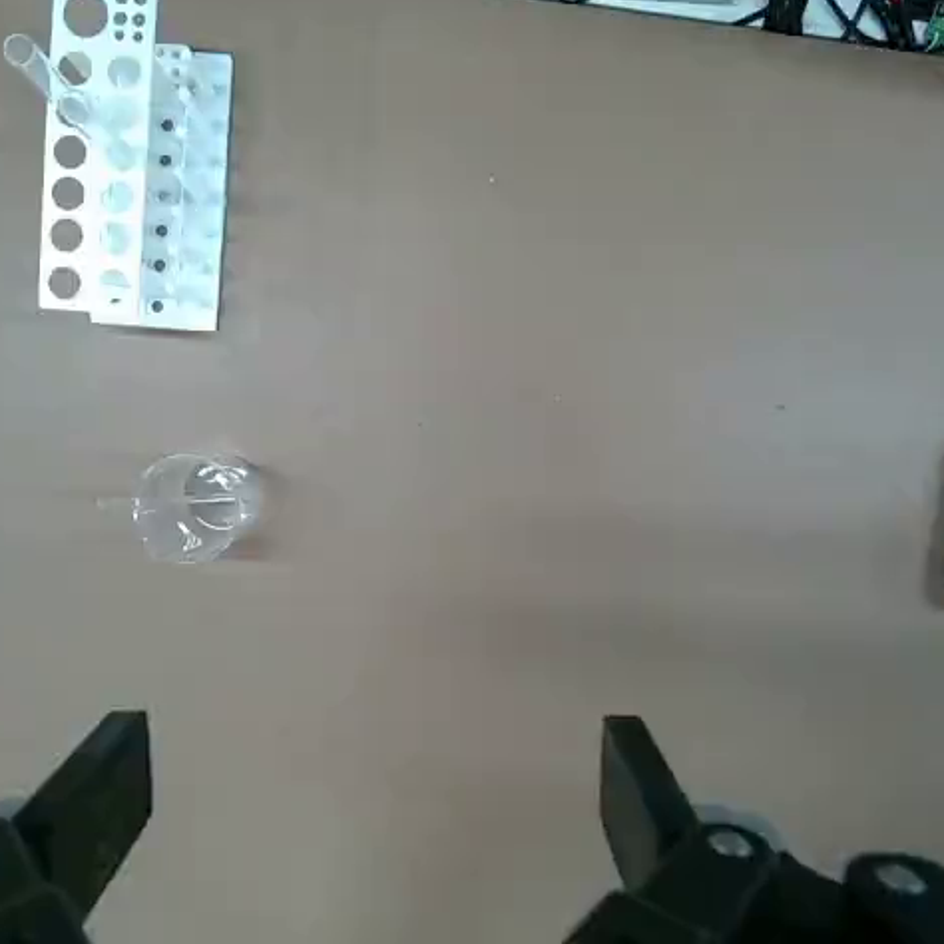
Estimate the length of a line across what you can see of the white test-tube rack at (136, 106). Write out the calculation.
Actual size ≈ 14.2 cm
Opposite edges: (44, 159), (228, 159)
Size in pixels = 228 - 44 = 184 px
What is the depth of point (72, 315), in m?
0.626
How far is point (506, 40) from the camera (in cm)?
61.5
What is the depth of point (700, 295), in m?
0.629
